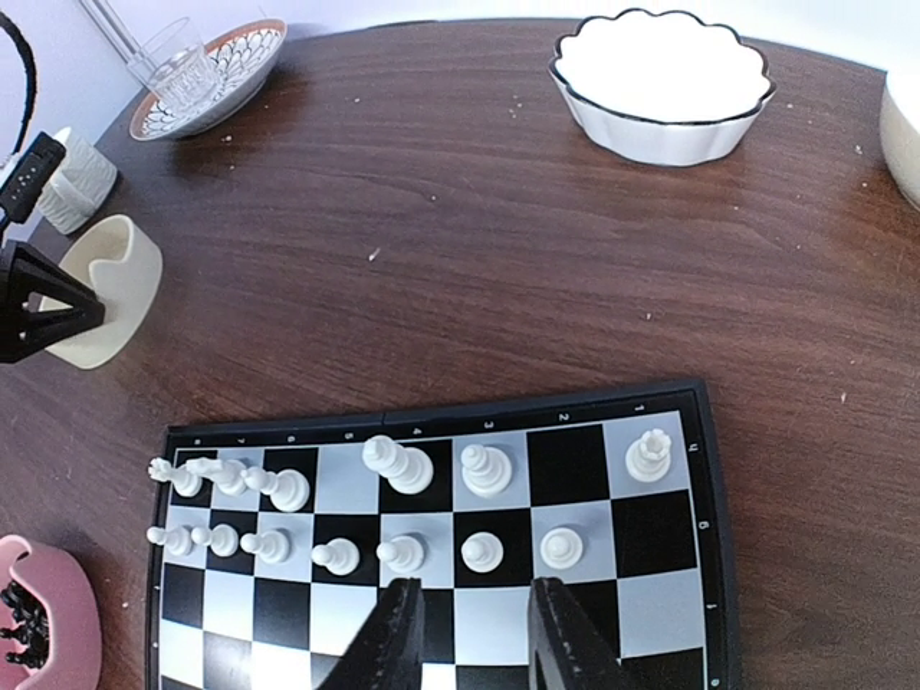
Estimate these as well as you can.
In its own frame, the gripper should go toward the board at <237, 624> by 0.109m left and 0.107m down.
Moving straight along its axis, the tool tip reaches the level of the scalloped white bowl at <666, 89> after 0.268m.
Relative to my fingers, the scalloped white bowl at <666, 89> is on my right.
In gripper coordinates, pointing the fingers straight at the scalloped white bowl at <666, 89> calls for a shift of 0.134m right and 0.131m up.
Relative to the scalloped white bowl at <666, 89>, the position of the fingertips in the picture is lower.
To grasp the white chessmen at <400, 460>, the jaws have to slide left.
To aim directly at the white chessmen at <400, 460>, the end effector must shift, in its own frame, down.
